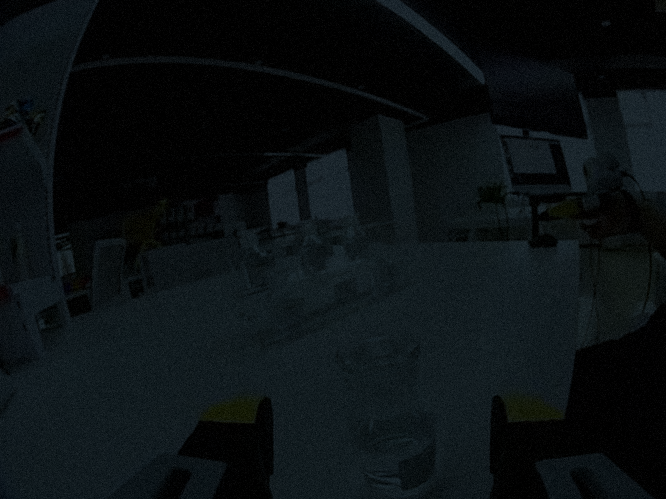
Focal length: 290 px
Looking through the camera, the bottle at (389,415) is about 11.2 cm away.
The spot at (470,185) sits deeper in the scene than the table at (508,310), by 439.1 cm.
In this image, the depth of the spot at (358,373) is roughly 11.1 cm.
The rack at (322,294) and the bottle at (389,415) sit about 32.6 cm from each other.
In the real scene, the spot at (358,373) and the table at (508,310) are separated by 32.2 cm, point to point.
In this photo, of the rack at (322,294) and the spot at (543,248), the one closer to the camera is the rack at (322,294).
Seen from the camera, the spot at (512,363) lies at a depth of 21.5 cm.
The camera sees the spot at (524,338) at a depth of 25.0 cm.
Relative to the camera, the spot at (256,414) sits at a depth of 9.2 cm.
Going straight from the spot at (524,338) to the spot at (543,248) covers 59.4 cm.
